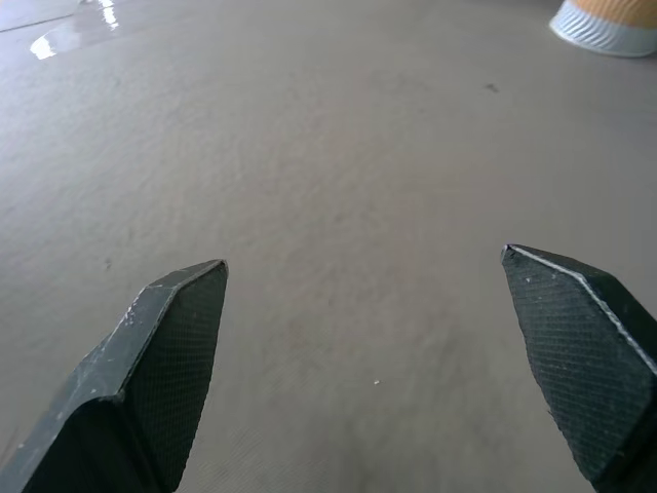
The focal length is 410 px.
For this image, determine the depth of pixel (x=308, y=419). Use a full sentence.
The range from the camera to pixel (x=308, y=419) is 11.2 centimetres.

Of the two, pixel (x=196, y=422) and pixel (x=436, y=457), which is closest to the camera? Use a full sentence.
From the camera's viewpoint, the closer of pixel (x=196, y=422) and pixel (x=436, y=457) is pixel (x=196, y=422).

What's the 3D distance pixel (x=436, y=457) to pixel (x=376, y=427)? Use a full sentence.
The segment joining pixel (x=436, y=457) and pixel (x=376, y=427) has a length of 1.8 centimetres.

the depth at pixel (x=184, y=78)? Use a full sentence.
The distance from the camera to pixel (x=184, y=78) is 21.6 centimetres.

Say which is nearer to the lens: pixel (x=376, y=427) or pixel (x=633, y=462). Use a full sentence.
Between pixel (x=376, y=427) and pixel (x=633, y=462), the one closer to the camera is pixel (x=633, y=462).

